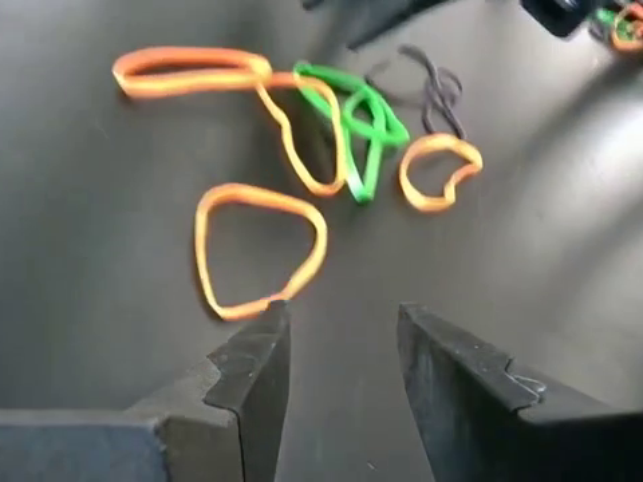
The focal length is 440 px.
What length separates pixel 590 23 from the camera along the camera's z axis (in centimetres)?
48.1

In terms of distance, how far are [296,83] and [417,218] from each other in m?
0.096

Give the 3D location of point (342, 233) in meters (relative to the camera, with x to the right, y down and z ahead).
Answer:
(0.009, -0.003, 0.201)

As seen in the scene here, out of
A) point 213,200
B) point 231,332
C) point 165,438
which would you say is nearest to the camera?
point 165,438

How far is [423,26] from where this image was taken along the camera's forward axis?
326 millimetres

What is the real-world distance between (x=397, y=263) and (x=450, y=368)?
13.2cm

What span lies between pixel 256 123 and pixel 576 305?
7.95 inches

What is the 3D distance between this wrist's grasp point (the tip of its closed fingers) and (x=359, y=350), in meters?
0.072

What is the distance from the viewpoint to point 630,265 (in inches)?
11.41

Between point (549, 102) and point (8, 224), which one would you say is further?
point (549, 102)

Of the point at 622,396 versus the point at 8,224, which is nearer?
the point at 8,224

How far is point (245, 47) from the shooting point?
23.4 cm

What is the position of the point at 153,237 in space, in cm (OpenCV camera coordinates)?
(-6.4, -0.1, 16.3)

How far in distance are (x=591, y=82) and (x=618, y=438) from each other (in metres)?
0.455

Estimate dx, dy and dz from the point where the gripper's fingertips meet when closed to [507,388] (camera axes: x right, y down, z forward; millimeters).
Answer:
(21, 1, -46)

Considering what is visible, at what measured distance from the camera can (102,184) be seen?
164mm

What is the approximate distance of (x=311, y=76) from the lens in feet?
0.791

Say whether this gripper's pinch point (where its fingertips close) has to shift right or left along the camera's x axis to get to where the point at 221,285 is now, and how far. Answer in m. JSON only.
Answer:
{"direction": "left", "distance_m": 0.045}

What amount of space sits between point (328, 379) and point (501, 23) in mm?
364

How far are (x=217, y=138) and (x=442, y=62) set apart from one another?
0.194 metres

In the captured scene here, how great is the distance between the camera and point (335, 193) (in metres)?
0.211

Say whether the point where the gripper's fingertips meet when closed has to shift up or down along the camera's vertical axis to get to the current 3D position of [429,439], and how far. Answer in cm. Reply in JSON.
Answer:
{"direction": "down", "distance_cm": 1.9}

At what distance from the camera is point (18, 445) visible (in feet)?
0.112

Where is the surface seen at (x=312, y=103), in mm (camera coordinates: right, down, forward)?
(-5, -73, 230)

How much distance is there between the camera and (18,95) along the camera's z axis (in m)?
0.167

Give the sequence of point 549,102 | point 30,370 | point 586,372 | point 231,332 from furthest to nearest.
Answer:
point 549,102 → point 586,372 → point 231,332 → point 30,370

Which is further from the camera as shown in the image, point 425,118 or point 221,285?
point 425,118
